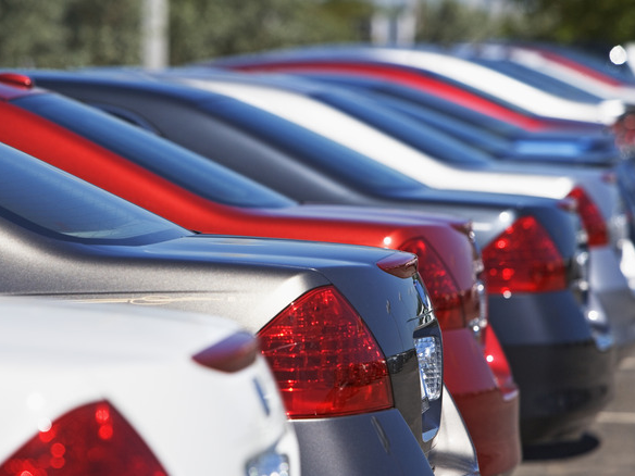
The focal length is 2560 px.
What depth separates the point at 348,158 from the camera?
10.5 meters

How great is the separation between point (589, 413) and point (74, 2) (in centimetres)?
2393

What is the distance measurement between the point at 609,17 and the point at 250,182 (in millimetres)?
59672

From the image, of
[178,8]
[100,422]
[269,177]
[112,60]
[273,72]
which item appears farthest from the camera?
[178,8]

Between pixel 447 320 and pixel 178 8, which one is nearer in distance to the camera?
pixel 447 320

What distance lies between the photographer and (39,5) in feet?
97.5

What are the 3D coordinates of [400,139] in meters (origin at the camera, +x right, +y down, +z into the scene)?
(0.42, -0.49, 12.81)

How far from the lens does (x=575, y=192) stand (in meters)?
11.7

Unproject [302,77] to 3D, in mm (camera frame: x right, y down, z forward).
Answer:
(-92, -1010, 16112)

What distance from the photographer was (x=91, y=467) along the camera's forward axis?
4.00 metres

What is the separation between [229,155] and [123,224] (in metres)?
3.30

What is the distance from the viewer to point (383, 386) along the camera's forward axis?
5.69 metres

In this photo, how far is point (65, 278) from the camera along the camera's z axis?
5.60 metres

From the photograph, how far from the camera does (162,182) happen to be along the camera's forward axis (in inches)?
310

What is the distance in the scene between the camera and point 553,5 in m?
67.8

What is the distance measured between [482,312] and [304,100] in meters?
3.92

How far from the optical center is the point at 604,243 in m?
12.1

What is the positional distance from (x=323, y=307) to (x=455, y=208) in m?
4.10

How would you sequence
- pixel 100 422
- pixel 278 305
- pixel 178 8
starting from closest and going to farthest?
pixel 100 422 < pixel 278 305 < pixel 178 8

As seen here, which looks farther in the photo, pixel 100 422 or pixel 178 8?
pixel 178 8

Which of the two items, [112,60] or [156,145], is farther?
[112,60]

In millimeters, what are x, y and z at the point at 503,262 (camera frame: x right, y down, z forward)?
(694, 91, 9532)

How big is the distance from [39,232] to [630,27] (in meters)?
62.1
